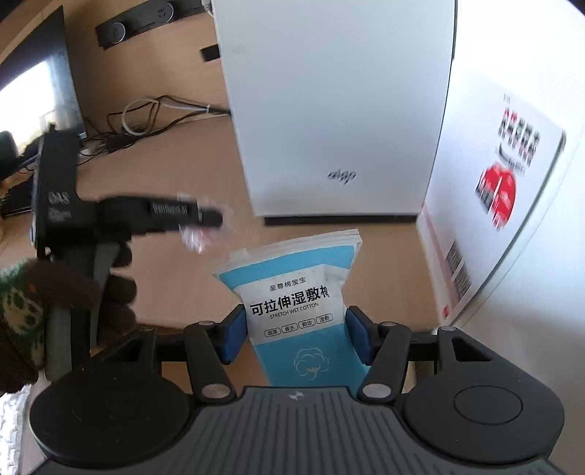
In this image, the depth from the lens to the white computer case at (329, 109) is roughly 21 centimeters.
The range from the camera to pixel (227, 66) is 18 centimeters.
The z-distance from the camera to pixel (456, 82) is 17 centimeters.
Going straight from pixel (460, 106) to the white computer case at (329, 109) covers 12 centimeters.
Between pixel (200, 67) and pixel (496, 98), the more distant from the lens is pixel (200, 67).
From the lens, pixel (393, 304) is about 25 centimeters away.
